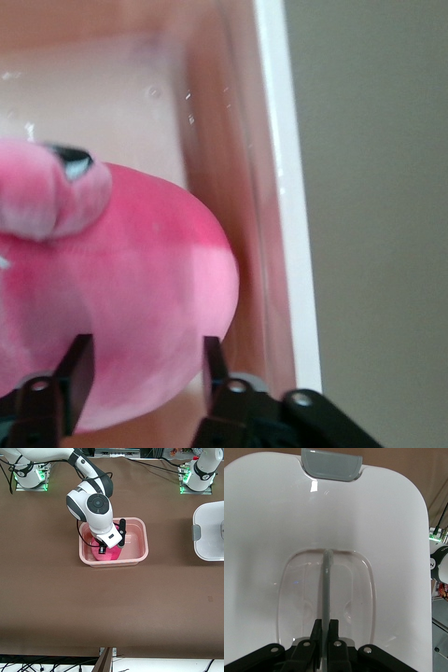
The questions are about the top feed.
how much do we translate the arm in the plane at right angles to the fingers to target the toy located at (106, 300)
Left: 0.8 inches / up: 0.9 inches.
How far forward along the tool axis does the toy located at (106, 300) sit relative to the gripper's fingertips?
0.3 inches.
